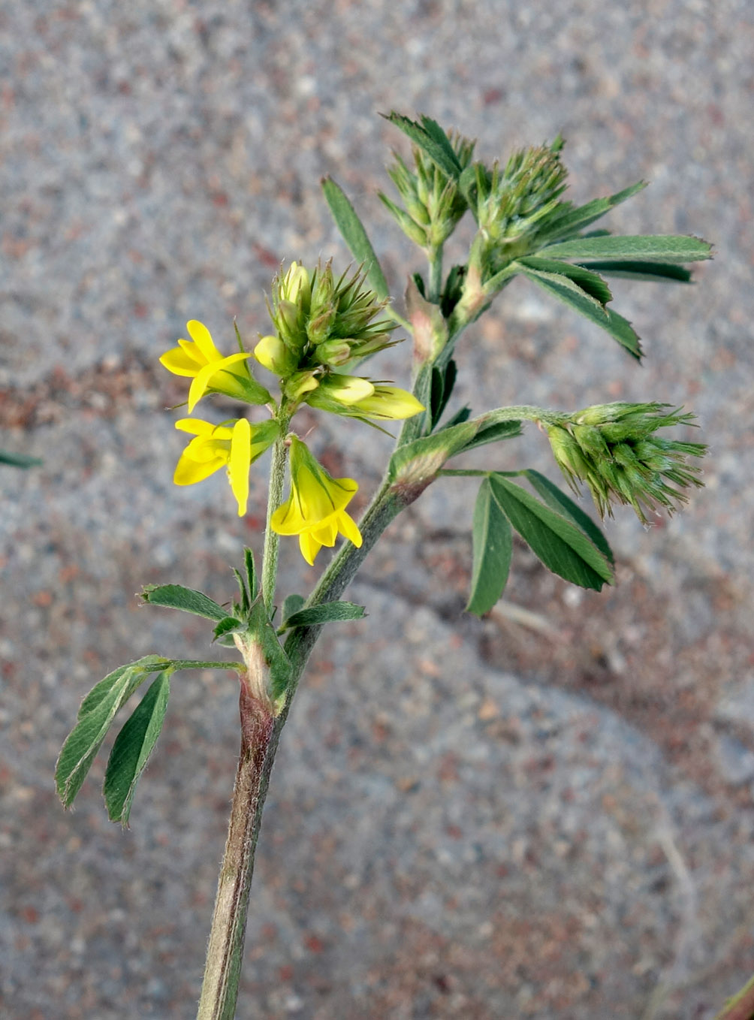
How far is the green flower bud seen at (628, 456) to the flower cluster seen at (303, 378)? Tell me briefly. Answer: Roughly 0.9 inches.
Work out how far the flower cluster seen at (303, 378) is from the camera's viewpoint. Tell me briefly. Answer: 3.7 inches, roughly.
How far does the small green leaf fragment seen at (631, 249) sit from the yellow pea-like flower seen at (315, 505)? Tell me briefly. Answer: About 1.2 inches, straight-line.
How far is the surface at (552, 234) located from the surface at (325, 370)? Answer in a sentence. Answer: The distance is about 0.9 inches.
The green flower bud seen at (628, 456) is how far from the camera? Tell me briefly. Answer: Maybe 3.8 inches.
